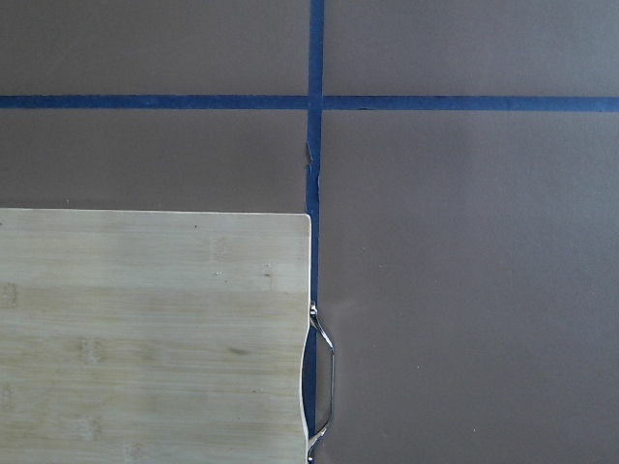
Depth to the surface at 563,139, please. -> Roughly 0.319 m
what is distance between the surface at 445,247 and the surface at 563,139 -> Roughly 0.114 m
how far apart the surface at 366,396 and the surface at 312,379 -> Roughly 0.042 m
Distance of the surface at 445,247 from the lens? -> Roughly 0.326 m
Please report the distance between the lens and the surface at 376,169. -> Roughly 0.326 m
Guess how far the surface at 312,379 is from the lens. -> Roughly 0.332 m
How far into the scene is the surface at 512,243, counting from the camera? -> Roughly 0.324 m
